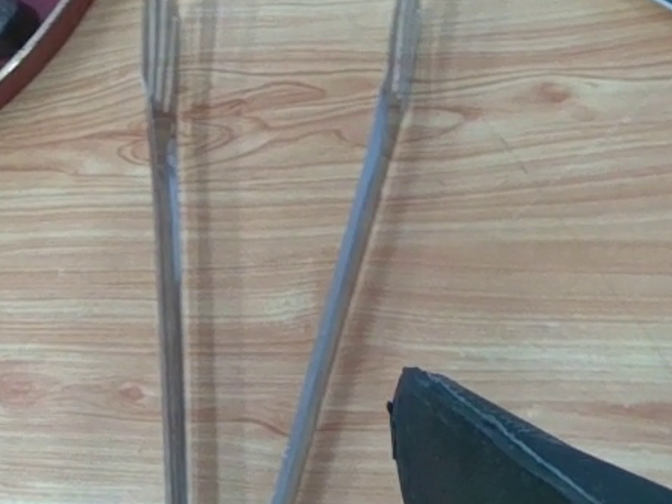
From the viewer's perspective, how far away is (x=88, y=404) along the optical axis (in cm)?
35.4

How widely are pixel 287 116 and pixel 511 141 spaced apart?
0.081 m

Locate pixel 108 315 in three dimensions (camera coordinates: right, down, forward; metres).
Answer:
(-0.086, 0.024, 0.365)

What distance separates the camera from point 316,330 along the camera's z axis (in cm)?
35.2

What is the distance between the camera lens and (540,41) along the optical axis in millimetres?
374

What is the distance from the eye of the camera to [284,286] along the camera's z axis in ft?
1.176

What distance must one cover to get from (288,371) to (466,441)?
22.9 centimetres

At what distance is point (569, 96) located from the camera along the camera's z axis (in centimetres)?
36.6

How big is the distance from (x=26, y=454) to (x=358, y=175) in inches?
6.34

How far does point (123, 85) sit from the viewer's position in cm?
39.5

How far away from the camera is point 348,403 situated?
0.342m

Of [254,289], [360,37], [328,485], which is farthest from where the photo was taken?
[360,37]

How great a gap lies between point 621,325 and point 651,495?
0.243 meters

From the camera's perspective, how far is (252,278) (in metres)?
0.361

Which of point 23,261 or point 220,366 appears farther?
point 23,261

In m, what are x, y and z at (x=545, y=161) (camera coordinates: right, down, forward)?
(0.068, -0.031, 0.360)

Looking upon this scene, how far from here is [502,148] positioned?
0.364 meters

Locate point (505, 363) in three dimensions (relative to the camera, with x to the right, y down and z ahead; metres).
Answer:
(0.053, 0.037, 0.340)

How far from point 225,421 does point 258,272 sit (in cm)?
5.6

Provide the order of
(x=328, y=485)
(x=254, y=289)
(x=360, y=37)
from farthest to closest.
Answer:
(x=360, y=37) > (x=254, y=289) > (x=328, y=485)

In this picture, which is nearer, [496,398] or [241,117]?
[496,398]

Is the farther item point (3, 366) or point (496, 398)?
point (3, 366)

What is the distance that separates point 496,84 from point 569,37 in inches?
1.15
